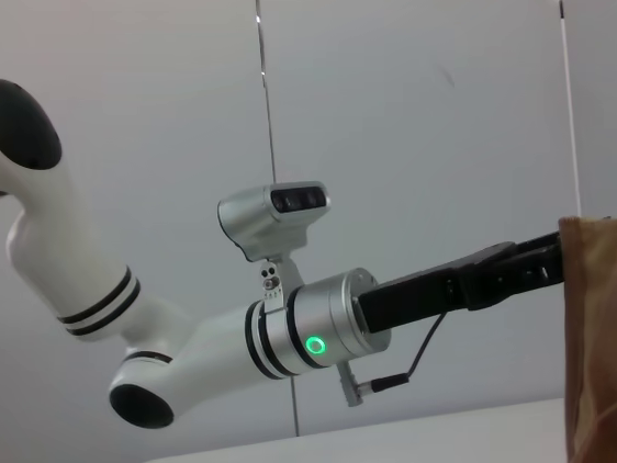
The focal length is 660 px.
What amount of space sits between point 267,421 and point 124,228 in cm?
29.7

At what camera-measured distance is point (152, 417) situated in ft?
1.61

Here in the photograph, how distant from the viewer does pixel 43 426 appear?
2.654 feet

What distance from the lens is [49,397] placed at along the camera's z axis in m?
0.81

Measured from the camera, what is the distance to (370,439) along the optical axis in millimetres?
796

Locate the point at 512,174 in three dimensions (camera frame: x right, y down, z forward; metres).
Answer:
(0.262, -0.073, 0.855)

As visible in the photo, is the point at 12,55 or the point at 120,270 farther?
the point at 12,55

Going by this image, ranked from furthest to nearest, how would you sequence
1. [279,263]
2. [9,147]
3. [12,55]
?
[12,55] > [279,263] > [9,147]

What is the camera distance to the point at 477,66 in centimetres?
85.5

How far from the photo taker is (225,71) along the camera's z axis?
2.688 ft

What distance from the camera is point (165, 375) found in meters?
0.48

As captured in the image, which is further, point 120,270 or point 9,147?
point 120,270

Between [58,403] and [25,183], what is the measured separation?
1.539ft

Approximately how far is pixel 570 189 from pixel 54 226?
0.66m

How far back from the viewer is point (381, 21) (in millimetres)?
842

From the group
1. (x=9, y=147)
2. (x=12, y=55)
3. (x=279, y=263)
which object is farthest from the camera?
(x=12, y=55)

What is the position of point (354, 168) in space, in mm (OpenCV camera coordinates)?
(57, -79, 833)

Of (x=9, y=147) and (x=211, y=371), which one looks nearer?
(x=9, y=147)

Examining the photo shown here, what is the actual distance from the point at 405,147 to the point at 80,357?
0.48 m

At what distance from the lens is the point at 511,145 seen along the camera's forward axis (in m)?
0.86

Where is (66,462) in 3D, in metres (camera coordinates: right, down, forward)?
(-0.291, 0.279, 0.810)

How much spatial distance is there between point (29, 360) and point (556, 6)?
2.612 feet

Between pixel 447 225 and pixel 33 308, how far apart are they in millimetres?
520
